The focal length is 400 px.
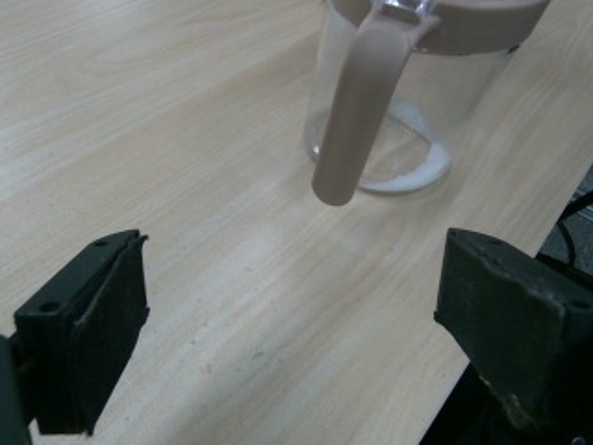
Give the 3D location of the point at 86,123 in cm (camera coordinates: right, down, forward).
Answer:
(-11.3, -5.3, 20.6)

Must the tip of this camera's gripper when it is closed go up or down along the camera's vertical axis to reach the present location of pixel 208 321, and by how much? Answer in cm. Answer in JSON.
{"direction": "down", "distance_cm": 3.1}

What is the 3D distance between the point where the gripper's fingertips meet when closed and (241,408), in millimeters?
63

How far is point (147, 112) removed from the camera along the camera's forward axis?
0.715 feet

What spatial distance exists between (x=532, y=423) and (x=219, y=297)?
0.113 metres

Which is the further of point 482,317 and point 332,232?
point 332,232

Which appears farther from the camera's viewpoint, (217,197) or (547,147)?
(547,147)

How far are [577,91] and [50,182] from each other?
33.1 cm

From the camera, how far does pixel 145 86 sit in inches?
9.10

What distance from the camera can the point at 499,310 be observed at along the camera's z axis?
74mm

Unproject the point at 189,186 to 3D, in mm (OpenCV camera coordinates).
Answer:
(-52, -17, 190)

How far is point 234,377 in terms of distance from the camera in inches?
5.50

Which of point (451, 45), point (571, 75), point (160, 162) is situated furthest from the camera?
point (571, 75)

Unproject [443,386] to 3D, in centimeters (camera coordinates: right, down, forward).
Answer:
(5.3, 5.9, 15.0)

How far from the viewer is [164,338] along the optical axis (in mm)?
144

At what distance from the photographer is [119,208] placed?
0.578ft

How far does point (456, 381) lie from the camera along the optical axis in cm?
15.1

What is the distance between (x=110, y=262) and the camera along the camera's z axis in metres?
0.077

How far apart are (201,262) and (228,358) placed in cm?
4.3

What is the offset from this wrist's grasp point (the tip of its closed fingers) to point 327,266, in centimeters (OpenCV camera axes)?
(1.3, 1.2, 6.1)

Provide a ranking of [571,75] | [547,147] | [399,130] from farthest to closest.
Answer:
1. [571,75]
2. [547,147]
3. [399,130]

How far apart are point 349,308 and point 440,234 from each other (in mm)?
62

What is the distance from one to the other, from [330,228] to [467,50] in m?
0.087

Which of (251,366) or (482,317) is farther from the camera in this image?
(251,366)

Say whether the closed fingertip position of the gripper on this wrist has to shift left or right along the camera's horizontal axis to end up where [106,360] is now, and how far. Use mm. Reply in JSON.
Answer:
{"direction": "left", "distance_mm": 36}

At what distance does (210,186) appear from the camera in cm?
19.2

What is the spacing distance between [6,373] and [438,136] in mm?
176
